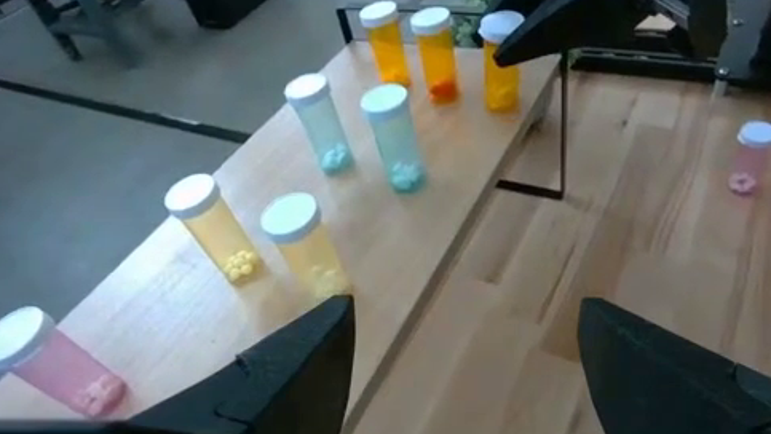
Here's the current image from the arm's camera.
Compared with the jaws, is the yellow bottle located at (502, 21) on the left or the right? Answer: Easy: right.
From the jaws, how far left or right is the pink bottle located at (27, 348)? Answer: Probably 17.7 cm to the left.
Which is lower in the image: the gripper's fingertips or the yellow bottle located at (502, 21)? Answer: In the image, the gripper's fingertips appear lower than the yellow bottle located at (502, 21).
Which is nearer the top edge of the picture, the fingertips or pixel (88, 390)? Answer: The fingertips are closer to the top edge than pixel (88, 390).
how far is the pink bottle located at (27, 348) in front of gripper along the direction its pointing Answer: Roughly 8.5 cm ahead of the tips.
